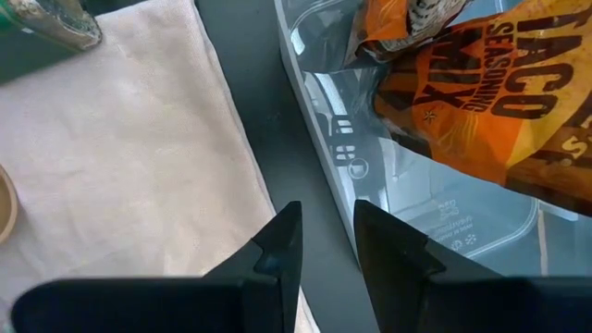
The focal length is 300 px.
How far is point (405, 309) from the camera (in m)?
0.07
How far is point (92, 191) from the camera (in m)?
0.15
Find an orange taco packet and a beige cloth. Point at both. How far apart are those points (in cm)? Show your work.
Orange taco packet: pixel (484, 100), depth ≈ 10.0 cm
Beige cloth: pixel (128, 161), depth ≈ 15.1 cm
Difference in the image plane ≈ 15.0 cm
Depth difference = 15.1 - 10.0 = 5.1 cm
Total distance = √(difference in the image plane² + depth difference²) = √(15.0² + 5.1²) = 15.8 cm
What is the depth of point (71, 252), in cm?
15.8
